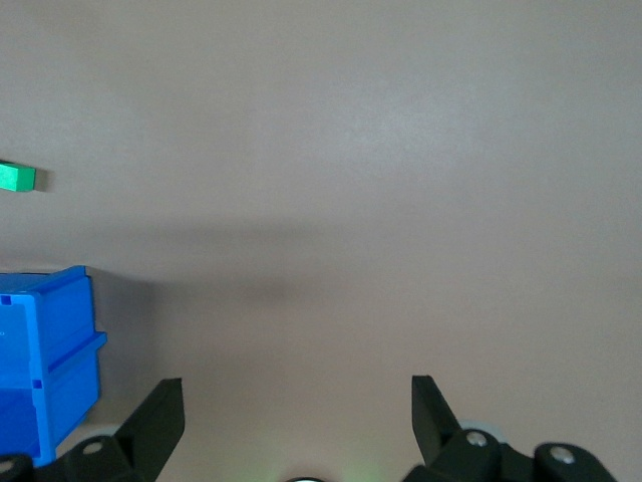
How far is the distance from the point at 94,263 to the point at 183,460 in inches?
15.44

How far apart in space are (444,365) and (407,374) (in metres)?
0.064

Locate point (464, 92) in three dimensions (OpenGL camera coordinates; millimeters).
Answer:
(207, 219, -565)

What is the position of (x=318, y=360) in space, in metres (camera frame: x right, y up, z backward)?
(-0.009, -0.201, -0.658)

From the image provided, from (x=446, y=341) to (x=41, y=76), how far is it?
0.759m

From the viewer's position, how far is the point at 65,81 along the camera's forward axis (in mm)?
583

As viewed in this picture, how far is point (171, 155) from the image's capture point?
23.57 inches

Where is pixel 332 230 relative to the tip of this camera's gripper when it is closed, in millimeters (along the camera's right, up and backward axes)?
(25, 79, -449)

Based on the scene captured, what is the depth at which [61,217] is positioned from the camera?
2.052 ft

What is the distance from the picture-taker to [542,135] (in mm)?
573

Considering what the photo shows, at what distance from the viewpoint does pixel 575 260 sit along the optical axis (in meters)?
0.608

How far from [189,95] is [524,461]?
609 mm

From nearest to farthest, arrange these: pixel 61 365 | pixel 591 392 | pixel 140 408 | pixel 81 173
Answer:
1. pixel 140 408
2. pixel 61 365
3. pixel 81 173
4. pixel 591 392

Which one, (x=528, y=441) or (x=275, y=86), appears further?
(x=528, y=441)

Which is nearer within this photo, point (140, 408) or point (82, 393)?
point (140, 408)

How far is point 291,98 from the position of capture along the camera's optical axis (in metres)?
0.576

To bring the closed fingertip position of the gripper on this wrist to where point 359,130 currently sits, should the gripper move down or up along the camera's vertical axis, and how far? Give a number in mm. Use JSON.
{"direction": "up", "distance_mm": 228}

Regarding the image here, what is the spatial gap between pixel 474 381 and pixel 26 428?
719 mm

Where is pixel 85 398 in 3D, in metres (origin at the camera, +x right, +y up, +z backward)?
(-0.385, -0.252, -0.622)

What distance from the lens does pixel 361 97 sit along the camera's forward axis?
57.2cm

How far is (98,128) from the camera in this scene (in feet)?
1.950

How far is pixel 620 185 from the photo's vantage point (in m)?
0.583

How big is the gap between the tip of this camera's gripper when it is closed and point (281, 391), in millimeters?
550

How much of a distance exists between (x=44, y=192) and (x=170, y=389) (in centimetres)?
63.4

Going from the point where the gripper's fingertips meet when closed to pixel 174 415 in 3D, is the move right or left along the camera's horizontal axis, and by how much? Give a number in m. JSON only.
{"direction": "left", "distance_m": 0.044}

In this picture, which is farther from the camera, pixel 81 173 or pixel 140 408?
pixel 81 173

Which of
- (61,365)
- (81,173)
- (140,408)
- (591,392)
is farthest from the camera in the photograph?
(591,392)
